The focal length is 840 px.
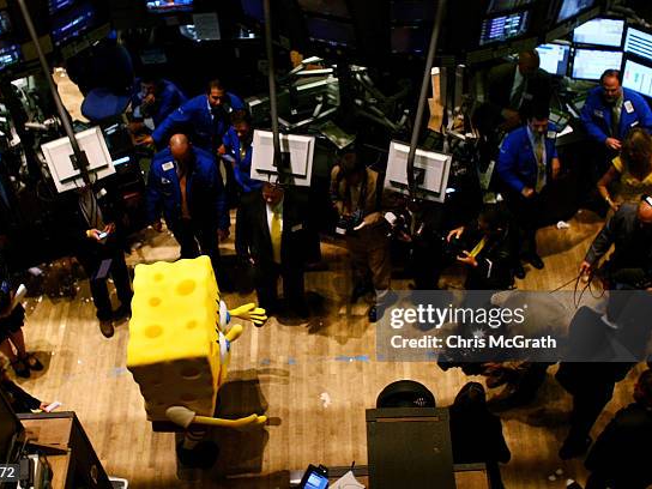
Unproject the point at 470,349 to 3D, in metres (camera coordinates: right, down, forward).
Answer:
(0.97, 0.70, 5.63)

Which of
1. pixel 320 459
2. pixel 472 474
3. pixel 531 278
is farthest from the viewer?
pixel 531 278

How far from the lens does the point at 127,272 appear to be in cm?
652

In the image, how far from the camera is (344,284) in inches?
266

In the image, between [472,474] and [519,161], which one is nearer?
[472,474]

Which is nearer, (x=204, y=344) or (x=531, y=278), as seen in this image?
(x=204, y=344)

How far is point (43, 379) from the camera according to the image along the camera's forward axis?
6193 millimetres

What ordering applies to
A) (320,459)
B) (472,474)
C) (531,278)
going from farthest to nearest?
(531,278) → (320,459) → (472,474)

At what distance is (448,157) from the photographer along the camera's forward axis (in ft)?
18.0

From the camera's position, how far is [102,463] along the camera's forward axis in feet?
18.7

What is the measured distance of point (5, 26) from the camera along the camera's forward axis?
19.0ft

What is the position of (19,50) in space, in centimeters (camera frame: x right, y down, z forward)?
(-219, -138, 595)

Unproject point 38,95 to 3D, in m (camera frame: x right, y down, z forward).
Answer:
(-2.49, -1.29, 7.22)

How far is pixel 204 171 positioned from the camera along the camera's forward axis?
6.07 meters

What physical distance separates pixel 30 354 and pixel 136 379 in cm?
200

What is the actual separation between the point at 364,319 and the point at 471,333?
1.03m

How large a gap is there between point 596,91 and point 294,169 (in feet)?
8.52

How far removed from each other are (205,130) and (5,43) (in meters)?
1.68

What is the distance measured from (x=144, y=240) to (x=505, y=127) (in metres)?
3.15

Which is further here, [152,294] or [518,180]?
[518,180]

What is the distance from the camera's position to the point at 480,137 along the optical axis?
22.1 ft

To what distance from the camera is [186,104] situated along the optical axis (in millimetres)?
6835

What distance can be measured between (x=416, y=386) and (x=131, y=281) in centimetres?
281
